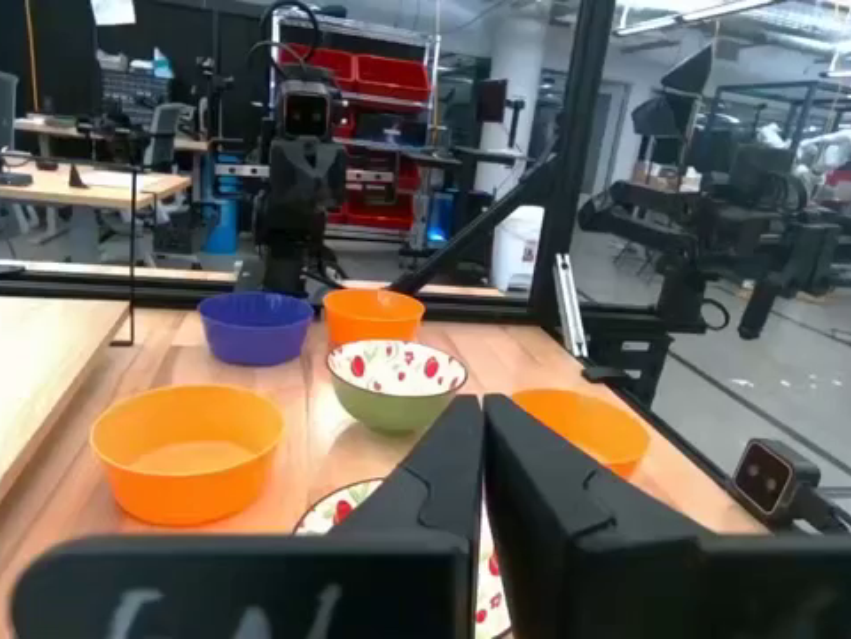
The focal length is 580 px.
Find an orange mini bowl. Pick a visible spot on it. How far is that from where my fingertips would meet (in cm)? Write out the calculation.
Where the fingertips would meet: pixel (485, 425), depth ≈ 11.0 cm
Orange mini bowl: pixel (185, 441), depth ≈ 43.5 cm
Ahead = object depth − fingertip depth = 43.5 − 11.0 = 32.5 cm
Right of the fingertips ≈ -19.8 cm
Down from the fingertips ≈ 6.9 cm
Distance = √(ahead² + right² + down²) = √(32.5² + (-19.8)² + 6.9²) = 38.7 cm
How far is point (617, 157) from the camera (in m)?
3.45
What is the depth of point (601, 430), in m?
0.48
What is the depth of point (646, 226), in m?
0.93
